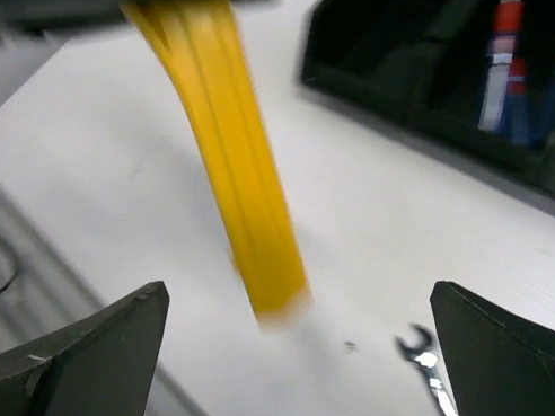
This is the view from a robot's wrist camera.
* **proximity winner the surface at x=60, y=200 vs the surface at x=505, y=377:** the surface at x=505, y=377
* **closest between the surface at x=243, y=34 and the surface at x=437, y=307:** the surface at x=437, y=307
* **sensor-to-surface at x=46, y=327 distance:** 439 millimetres
